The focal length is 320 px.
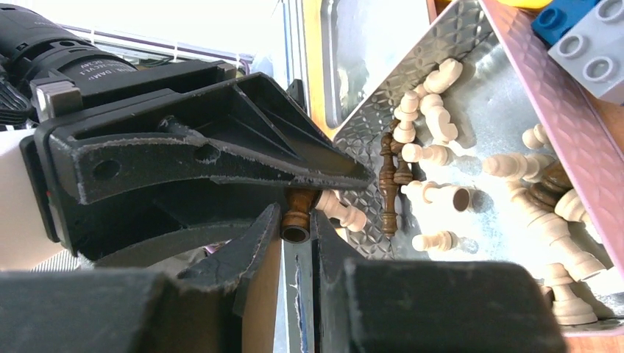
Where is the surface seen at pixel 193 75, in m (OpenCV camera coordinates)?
(-0.053, -0.046, 0.146)

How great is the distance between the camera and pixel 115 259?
12.5 centimetres

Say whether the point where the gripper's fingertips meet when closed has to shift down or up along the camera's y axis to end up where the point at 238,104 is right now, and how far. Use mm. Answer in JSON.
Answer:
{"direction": "up", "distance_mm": 51}

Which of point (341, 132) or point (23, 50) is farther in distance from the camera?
point (341, 132)

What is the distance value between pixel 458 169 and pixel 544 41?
91 millimetres

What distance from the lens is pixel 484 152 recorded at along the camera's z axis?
0.677ft

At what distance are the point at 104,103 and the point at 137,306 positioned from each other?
0.11 metres

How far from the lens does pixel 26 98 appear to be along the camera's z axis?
5.62 inches

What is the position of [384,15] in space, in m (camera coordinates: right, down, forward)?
(0.071, -0.149, 0.294)

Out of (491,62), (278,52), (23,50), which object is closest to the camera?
(23,50)

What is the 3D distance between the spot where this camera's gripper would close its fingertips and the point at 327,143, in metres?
0.04

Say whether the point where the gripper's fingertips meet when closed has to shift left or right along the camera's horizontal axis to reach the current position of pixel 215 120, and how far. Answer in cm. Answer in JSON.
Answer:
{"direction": "left", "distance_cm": 3.7}

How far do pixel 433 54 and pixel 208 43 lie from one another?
0.63 meters

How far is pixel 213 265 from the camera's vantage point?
0.259 feet

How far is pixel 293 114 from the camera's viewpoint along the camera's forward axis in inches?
6.40

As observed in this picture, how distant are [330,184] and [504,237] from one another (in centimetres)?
12.6

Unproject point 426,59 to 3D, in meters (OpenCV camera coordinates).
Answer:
(0.082, -0.080, 0.220)

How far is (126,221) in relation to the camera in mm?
135

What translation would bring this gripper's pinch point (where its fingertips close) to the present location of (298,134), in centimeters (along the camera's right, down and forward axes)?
(0.1, -3.8, 1.0)

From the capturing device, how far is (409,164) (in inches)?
10.63

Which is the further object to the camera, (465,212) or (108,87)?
(465,212)

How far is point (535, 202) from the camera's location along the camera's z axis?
162 millimetres

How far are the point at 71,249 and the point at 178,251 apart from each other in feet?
0.13

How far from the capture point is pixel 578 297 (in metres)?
0.15

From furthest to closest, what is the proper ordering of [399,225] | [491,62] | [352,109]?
[352,109]
[399,225]
[491,62]

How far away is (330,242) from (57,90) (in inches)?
3.81

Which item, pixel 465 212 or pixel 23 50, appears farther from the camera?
pixel 465 212
